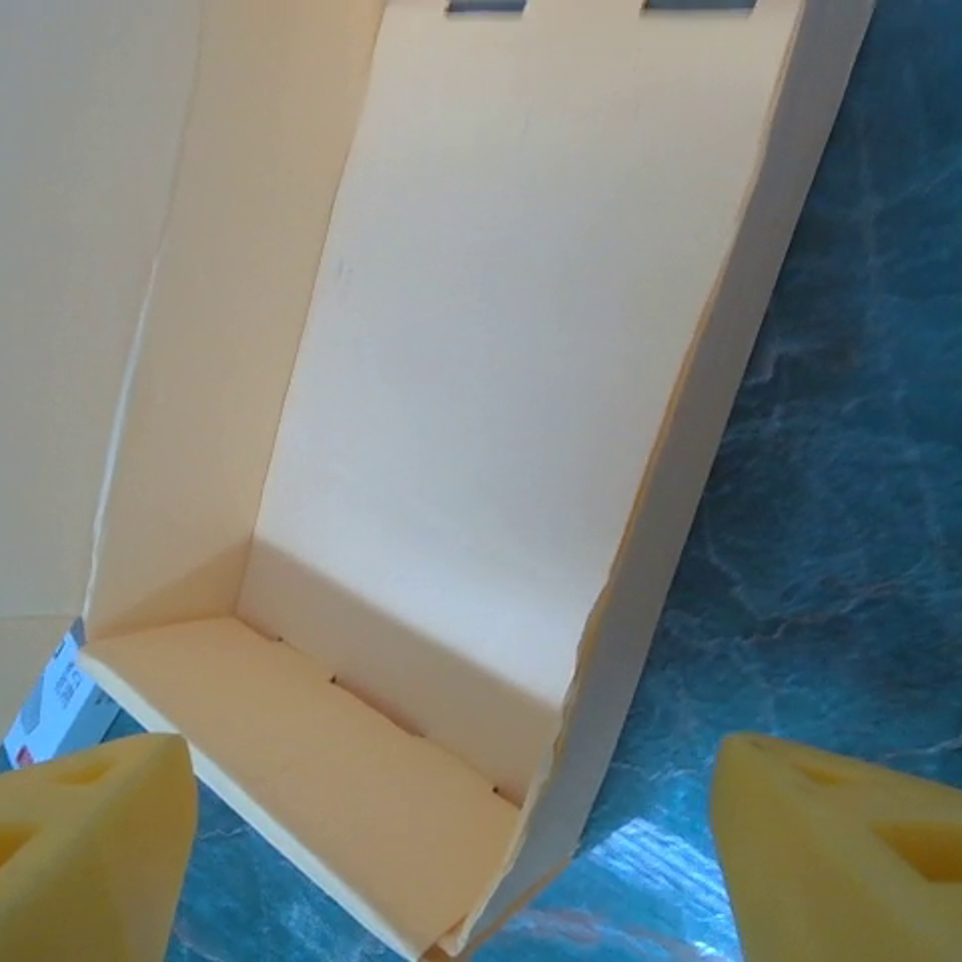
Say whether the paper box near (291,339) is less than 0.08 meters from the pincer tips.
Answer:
No
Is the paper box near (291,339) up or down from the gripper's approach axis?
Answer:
Up
